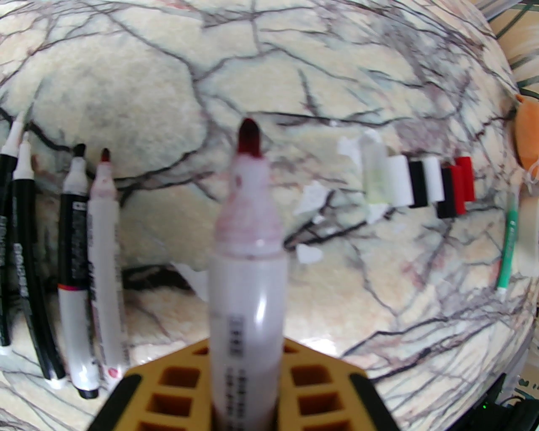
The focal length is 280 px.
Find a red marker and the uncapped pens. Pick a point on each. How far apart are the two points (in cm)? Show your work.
Red marker: pixel (248, 261), depth ~ 4.7 cm
Uncapped pens: pixel (74, 236), depth ~ 10.7 cm
Difference across the image ~ 7.7 cm
Depth difference = 10.7 - 4.7 = 6.0 cm
Straight-line distance = sqrt(difference across the image**2 + depth difference**2) = sqrt(7.7**2 + 6.0**2) = 9.8 cm
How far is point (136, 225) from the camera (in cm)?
12.8
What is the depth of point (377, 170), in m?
0.155
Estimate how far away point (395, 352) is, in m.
0.158
